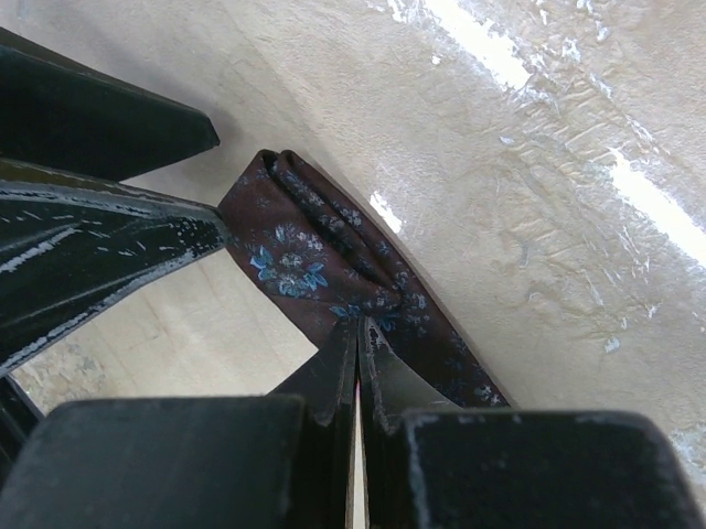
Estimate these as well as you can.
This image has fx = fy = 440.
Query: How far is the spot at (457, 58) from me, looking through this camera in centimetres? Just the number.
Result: 14
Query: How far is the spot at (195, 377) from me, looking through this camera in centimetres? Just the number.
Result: 22
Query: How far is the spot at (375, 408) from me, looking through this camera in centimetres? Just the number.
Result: 7
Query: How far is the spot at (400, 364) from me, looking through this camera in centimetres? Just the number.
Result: 10
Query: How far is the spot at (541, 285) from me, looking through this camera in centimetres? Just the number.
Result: 15
